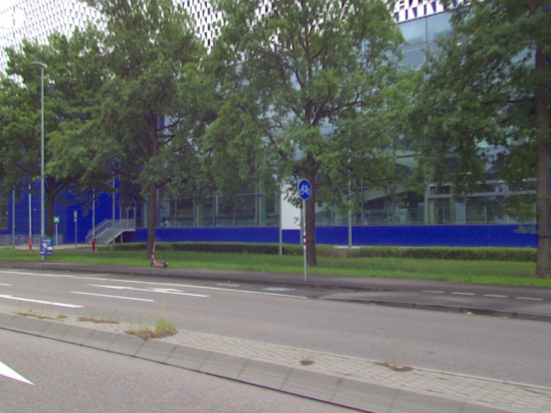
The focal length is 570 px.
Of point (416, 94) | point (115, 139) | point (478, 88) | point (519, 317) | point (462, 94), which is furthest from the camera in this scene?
point (115, 139)

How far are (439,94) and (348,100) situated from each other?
9.10 metres

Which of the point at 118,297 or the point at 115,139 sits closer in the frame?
the point at 118,297

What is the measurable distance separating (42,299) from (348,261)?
62.2 ft

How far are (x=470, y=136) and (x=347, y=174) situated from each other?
579 centimetres

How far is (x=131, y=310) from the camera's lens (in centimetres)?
1072

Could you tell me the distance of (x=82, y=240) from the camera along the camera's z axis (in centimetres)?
6015

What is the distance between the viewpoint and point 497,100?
60.3 ft

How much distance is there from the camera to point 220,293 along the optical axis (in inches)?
589

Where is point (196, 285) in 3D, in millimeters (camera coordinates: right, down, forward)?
(-2454, 2367, 17522)

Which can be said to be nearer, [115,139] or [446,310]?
[446,310]

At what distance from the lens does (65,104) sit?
3412 cm

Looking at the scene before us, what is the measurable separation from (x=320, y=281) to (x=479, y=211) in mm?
49909

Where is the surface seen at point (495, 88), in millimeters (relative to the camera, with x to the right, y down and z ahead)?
(6557, -3454, 17951)

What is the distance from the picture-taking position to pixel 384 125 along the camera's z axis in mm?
20899

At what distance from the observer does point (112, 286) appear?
16431 mm

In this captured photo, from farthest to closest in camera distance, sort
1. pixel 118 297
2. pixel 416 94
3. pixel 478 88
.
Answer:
1. pixel 416 94
2. pixel 478 88
3. pixel 118 297

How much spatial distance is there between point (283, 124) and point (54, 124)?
62.0 feet

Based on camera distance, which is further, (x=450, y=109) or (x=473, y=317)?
(x=450, y=109)

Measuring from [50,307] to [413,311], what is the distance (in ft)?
23.7

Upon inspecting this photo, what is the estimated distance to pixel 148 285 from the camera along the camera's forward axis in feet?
56.6

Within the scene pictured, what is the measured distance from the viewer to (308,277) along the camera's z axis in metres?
19.1

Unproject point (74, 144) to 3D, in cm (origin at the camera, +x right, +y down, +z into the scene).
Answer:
(-976, -291, 2715)
